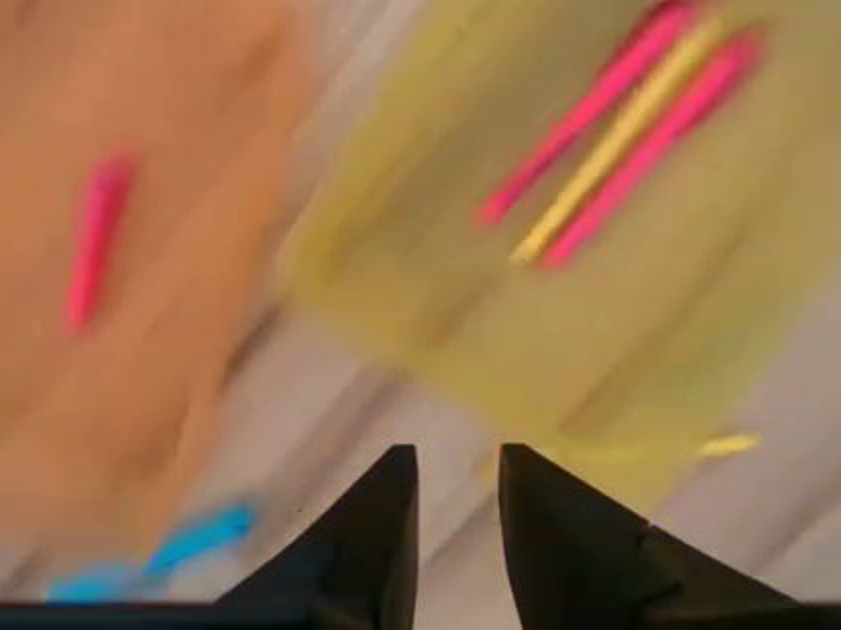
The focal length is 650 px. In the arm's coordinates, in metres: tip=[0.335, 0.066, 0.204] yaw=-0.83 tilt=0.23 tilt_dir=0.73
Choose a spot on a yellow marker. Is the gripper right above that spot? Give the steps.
Yellow marker: pixel (648, 103)
Spot straight below the gripper: (424, 354)
Offset right in the image ~ 0.103 m
Offset up in the image ~ 0.117 m
Image right, in the arm's axes = (cos(yaw), sin(yaw)) = (cos(-0.83), sin(-0.83)) = (0.675, -0.738)
Image up, in the arm's axes = (-sin(yaw), cos(yaw)) = (0.738, 0.675)
Move = offset right * image right + offset up * image up = 0.103 * (0.675, -0.738) + 0.117 * (0.738, 0.675) = (0.156, 0.003) m
Target = tip + move = (0.335, 0.066) + (0.156, 0.003) = (0.491, 0.069) m
Length of the move = sqrt(0.156**2 + 0.003**2) = 0.156 m
Lined up (within 0.02 m)? 0.156 >= 0.02, so no
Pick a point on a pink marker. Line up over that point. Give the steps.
Pink marker: pixel (714, 83)
Spot straight below the gripper: (424, 354)
Offset right in the image ~ 0.132 m
Offset up in the image ~ 0.126 m
Image right, in the arm's axes = (cos(yaw), sin(yaw)) = (cos(-0.83), sin(-0.83)) = (0.675, -0.738)
Image up, in the arm's axes = (-sin(yaw), cos(yaw)) = (0.738, 0.675)
Move = offset right * image right + offset up * image up = 0.132 * (0.675, -0.738) + 0.126 * (0.738, 0.675) = (0.182, -0.012) m
Target = tip + move = (0.335, 0.066) + (0.182, -0.012) = (0.517, 0.054) m
Length of the move = sqrt(0.182**2 + (-0.012)**2) = 0.182 m
Lined up before moving (within 0.02 m)? 0.182 >= 0.02, so no
